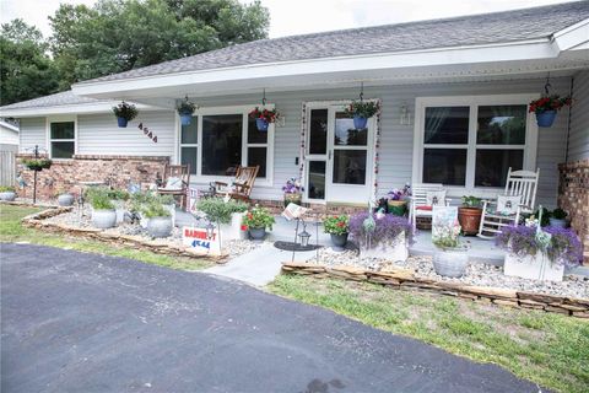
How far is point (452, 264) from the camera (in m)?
3.86
